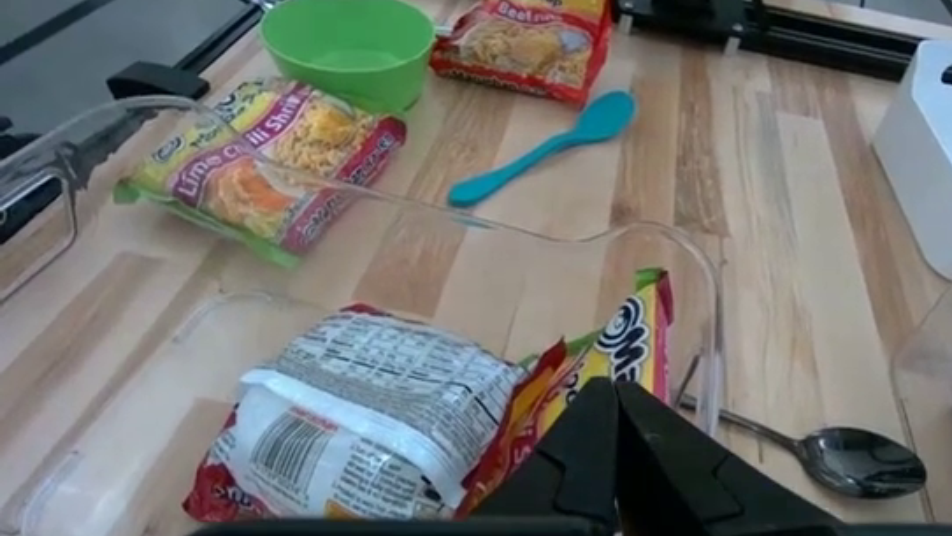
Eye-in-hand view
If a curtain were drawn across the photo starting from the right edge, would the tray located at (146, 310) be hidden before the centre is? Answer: no
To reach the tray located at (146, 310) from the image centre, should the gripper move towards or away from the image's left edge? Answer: towards
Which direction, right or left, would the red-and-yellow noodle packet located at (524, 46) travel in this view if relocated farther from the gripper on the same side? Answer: left
